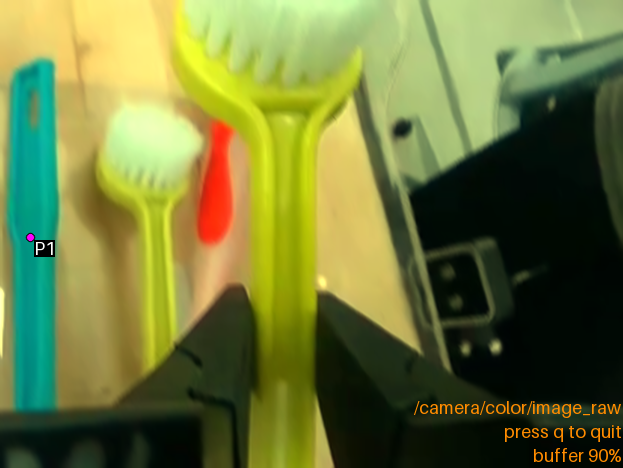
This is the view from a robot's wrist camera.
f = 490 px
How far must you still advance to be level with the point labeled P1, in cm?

7.1 cm

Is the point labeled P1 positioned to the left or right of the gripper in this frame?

left

